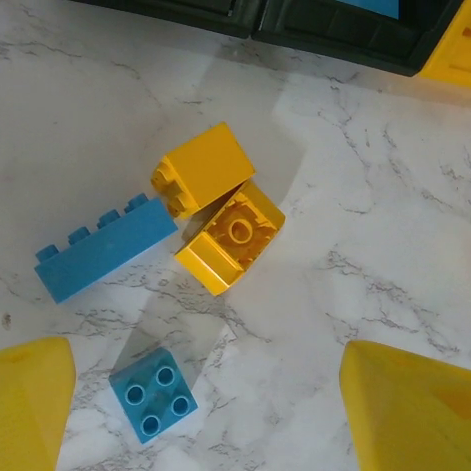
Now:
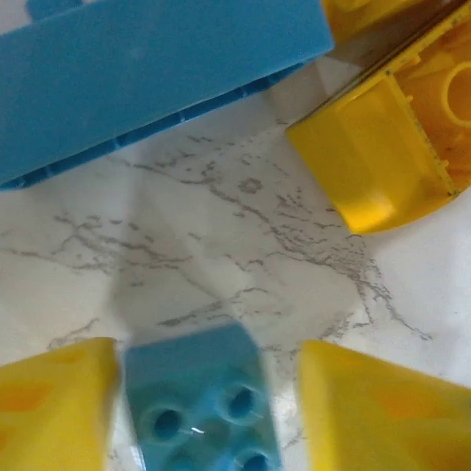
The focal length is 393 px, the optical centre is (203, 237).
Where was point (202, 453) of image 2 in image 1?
[158, 408]
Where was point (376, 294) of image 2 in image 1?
[236, 323]
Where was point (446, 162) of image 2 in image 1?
[237, 258]
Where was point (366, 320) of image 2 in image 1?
[234, 337]
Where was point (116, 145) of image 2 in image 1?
[100, 276]
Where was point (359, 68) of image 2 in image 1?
[201, 223]
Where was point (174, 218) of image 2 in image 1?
[130, 304]
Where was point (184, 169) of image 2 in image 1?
[131, 281]
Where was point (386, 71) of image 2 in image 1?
[204, 229]
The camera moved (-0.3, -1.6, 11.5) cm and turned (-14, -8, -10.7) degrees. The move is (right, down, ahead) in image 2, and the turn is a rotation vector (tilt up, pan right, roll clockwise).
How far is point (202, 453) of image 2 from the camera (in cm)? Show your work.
Same point in image 1: (158, 408)
Lens distortion: small
Without the rotation = (158, 408) rotated by (14, 8, 10.7) degrees = (194, 297)
Parallax in y = 297 - 453 = -156 px
Pixels from centre = 297 - 237 = 60 px
Depth = (focal length × move down - pixels from centre × move ahead) / parallax = (393 × (-1.6) - 60 × 11.5) / (-156) = (-628.8 - 690) / (-156) = -1318.8 / (-156) = 8.5 cm
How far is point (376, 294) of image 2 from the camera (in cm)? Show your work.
Same point in image 1: (236, 323)
Lens distortion: small
Without the rotation = (236, 323) rotated by (14, 8, 10.7) degrees = (283, 236)
Parallax in x = 283 - 376 = -93 px
Pixels from centre = 283 - 203 = 80 px
Depth = (focal length × move right - pixels from centre × move ahead) / parallax = (393 × (-0.3) - 80 × 11.5) / (-93) = (-117.9 - 920) / (-93) = -1037.9 / (-93) = 11.2 cm
